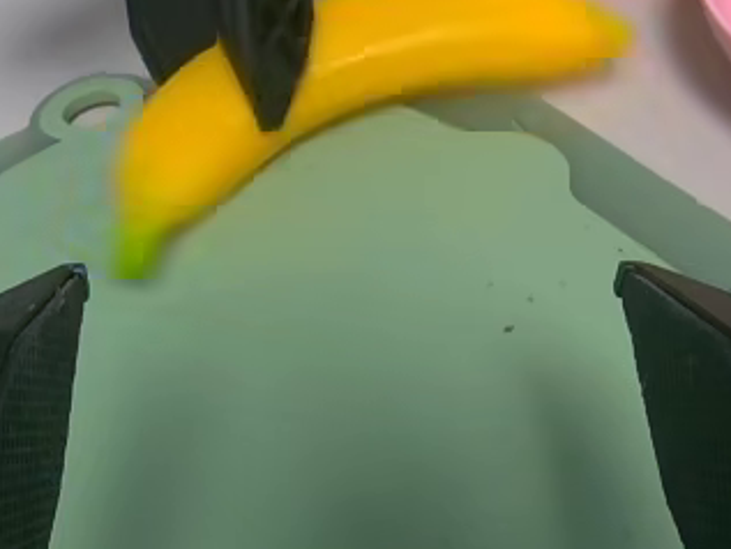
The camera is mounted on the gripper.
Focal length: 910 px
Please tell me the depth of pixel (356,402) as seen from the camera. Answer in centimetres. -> 20.6 centimetres
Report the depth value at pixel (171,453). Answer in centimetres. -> 20.0 centimetres
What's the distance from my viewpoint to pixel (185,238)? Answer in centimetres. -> 24.8 centimetres
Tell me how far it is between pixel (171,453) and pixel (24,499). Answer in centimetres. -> 10.4 centimetres
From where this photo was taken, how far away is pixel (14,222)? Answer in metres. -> 0.257 metres
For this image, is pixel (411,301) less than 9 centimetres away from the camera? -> no
